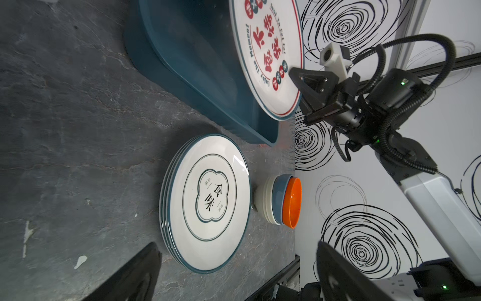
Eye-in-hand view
For the blue bowl located at (281, 182) to get to the dark teal plastic bin located at (177, 34), it must be dragged across the image to the left.
the depth move for the dark teal plastic bin located at (177, 34) to reach the blue bowl located at (281, 182), relative to the camera, is farther
The sideways direction that takes the gripper toward the white plate located at (209, 182) is left.
Vertical direction in the photo, the white plate located at (209, 182) to the dark teal plastic bin located at (177, 34): up.
